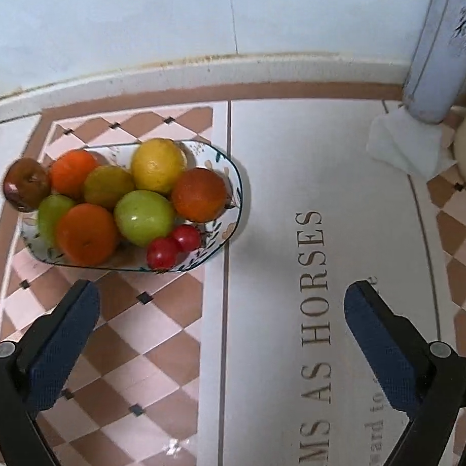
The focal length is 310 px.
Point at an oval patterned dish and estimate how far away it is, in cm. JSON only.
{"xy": [128, 259], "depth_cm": 31.1}
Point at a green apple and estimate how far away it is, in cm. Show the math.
Location: (142, 213)
Opposite edges: (119, 229), (169, 202)
Apparent span = √((169 - 119)² + (229 - 202)²) = 57 px
Real span ≈ 5.6 cm
Distance from the camera = focal length · real span / apparent span = 310 · 5.6 / 57 = 30.5 cm
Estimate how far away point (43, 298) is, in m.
0.32
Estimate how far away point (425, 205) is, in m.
0.32
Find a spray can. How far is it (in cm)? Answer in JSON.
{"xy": [432, 92], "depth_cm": 33.2}
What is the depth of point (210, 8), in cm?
34.5
